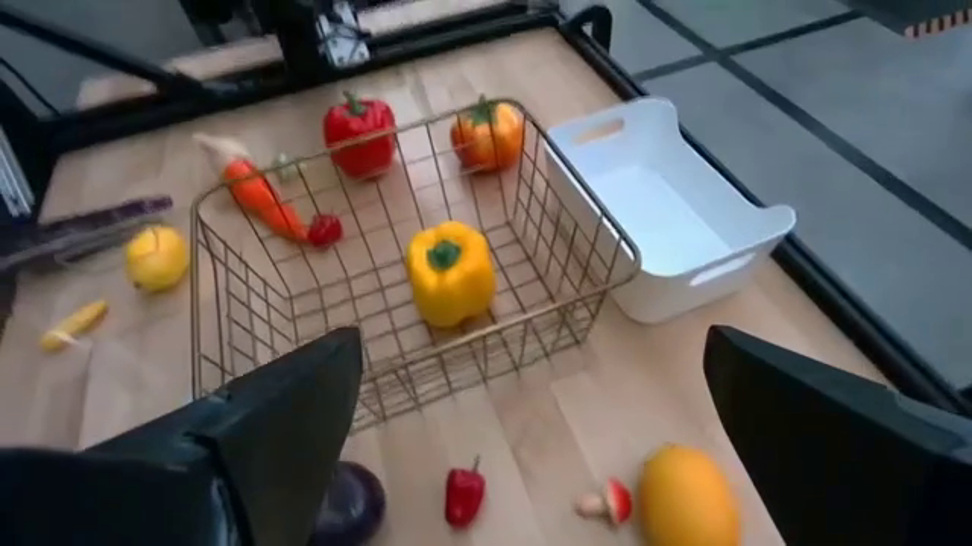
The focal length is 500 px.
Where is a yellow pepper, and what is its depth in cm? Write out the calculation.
Position in the image: (447, 260)
Opposite edges: (439, 225), (463, 319)
Size in the image = sqrt((463 - 439)**2 + (319 - 225)**2) = 97 px
Actual size ~ 8.0 cm
Depth = focal length * actual size / size in the image = 500 * 8.0 / 97 = 41.2 cm
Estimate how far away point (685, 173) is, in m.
0.490
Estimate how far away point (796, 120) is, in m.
1.988
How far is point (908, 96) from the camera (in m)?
2.035
